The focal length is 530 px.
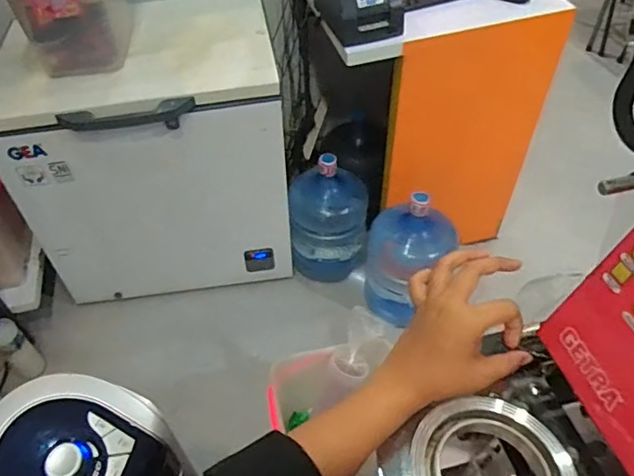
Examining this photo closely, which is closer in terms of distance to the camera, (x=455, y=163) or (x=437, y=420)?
(x=437, y=420)

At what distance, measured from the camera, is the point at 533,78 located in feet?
4.844

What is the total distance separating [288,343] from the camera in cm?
188.1

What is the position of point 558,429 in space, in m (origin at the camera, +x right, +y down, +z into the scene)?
(0.215, 0.172, 0.510)

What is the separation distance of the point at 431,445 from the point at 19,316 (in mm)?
1734

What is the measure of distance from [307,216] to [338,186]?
0.148 metres

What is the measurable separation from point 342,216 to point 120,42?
33.91 inches

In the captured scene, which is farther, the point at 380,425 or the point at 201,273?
the point at 201,273

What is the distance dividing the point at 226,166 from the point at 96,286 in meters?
0.688

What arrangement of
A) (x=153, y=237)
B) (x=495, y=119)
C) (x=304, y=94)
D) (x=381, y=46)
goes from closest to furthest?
(x=381, y=46) < (x=495, y=119) < (x=153, y=237) < (x=304, y=94)

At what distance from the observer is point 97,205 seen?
1600mm

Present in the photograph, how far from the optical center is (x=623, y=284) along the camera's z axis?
1.331 ft

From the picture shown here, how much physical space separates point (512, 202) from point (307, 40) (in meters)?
0.948

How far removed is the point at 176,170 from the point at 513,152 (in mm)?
1025

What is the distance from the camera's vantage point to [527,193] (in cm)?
191.5

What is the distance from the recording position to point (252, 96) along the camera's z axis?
4.255ft

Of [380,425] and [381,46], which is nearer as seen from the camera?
[380,425]

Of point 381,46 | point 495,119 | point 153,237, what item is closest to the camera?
point 381,46

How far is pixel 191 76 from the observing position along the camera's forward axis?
1351mm

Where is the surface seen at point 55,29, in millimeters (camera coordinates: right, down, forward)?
(-681, -544, 1282)

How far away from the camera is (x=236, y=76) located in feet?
4.241

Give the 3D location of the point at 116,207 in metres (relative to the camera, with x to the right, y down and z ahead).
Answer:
(-0.649, -0.099, 1.632)

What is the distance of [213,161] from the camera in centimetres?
159.0
